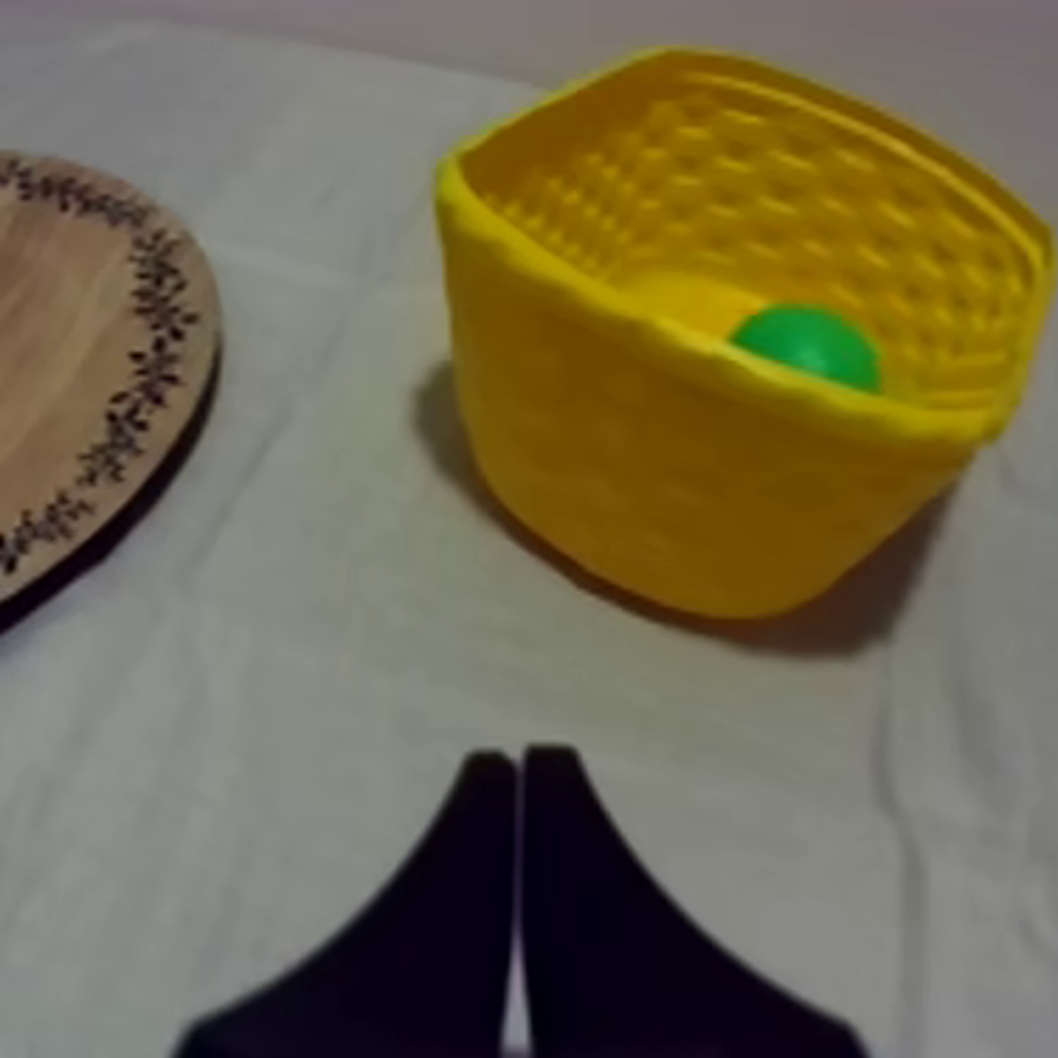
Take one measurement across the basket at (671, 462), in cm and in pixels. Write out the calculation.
Physical span ≈ 16.3 cm
Edge pixels: (434, 193), (967, 459)
Apparent span = √((967 - 434)² + (459 - 193)²) = 596 px
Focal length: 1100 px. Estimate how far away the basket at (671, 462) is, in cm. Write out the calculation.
Distance from the camera = focal length · physical span / apparent span = 1100 · 16.3 / 596 = 30.1 cm
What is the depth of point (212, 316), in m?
0.380
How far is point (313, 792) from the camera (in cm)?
28.1
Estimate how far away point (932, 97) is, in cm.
57.2
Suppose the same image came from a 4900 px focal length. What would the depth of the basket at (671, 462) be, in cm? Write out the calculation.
Distance from the camera = focal length · physical span / apparent span = 4900 · 16.3 / 596 = 134.0 cm
